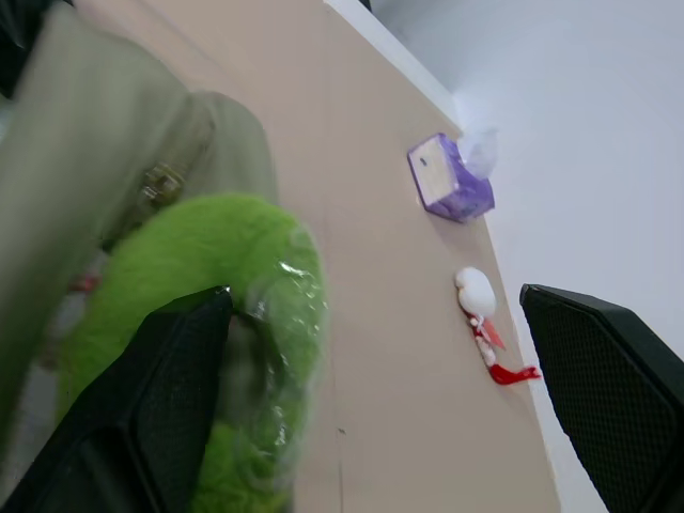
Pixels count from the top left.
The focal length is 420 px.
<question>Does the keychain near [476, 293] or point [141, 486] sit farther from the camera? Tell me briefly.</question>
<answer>Looks like the keychain near [476, 293].</answer>
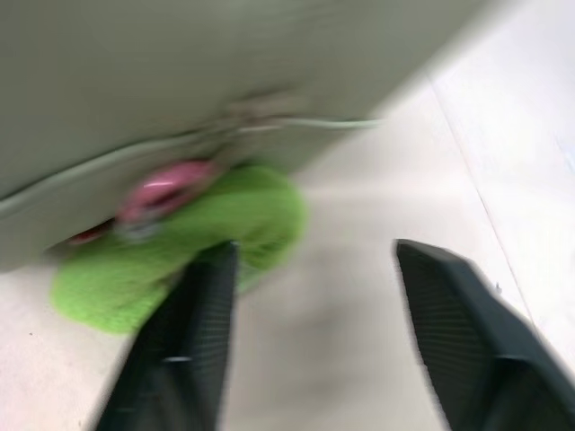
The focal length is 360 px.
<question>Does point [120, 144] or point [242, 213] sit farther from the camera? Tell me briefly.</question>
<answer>Looks like point [242, 213].</answer>
